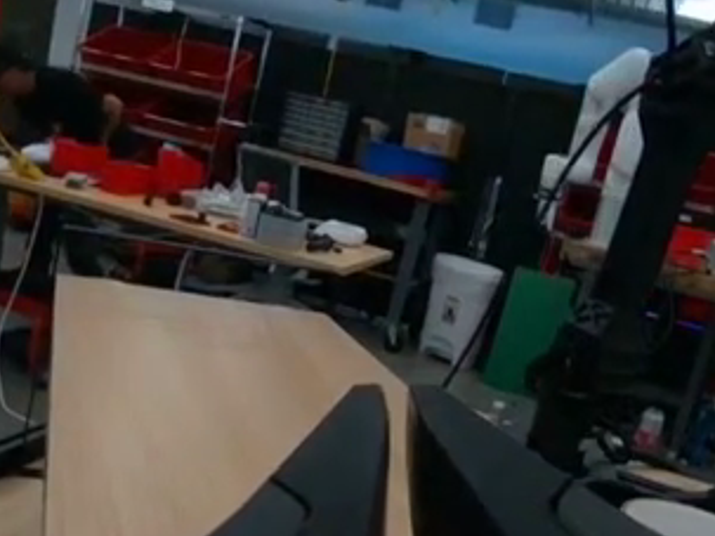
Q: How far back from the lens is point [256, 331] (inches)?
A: Around 19.1 inches
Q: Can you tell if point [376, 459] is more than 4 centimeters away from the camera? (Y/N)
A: Y
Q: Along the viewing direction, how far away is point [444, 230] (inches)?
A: Around 178.3 inches
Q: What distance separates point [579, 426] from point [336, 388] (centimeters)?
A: Around 38.7 centimeters
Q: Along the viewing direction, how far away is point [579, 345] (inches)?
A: Around 27.7 inches
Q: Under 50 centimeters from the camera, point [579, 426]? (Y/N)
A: N
